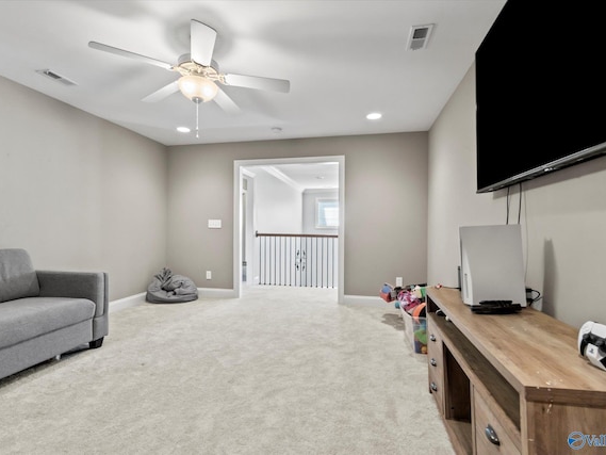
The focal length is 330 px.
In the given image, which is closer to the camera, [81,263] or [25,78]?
[25,78]

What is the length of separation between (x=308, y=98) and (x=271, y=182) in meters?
5.12

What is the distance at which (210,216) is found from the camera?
5.04 m

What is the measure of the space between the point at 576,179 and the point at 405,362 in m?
1.76

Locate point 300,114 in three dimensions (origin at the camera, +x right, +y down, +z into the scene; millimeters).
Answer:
(-29, -1292, 3746)

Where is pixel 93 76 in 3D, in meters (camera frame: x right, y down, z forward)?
(-1.81, -1.30, 2.75)

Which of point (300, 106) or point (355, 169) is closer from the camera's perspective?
point (300, 106)

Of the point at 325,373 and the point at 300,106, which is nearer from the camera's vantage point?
the point at 325,373

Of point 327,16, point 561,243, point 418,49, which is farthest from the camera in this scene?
point 418,49

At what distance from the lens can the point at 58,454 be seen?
1.45 m

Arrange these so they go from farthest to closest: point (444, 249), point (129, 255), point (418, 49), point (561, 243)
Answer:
point (129, 255) → point (444, 249) → point (418, 49) → point (561, 243)

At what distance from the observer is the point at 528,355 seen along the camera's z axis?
1009 millimetres

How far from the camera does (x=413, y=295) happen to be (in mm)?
3214

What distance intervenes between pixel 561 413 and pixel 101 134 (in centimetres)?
460

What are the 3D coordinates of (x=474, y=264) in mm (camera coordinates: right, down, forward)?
(815, 178, 1589)

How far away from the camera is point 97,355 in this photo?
2616mm

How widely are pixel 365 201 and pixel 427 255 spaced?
1.08 m

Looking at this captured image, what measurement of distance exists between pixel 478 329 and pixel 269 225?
7.49 metres

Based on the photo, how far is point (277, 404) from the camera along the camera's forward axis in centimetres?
193

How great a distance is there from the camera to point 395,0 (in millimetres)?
1863

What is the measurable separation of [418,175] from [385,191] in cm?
47

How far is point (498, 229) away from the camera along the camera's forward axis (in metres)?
1.59

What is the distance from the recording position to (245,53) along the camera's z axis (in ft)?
7.90
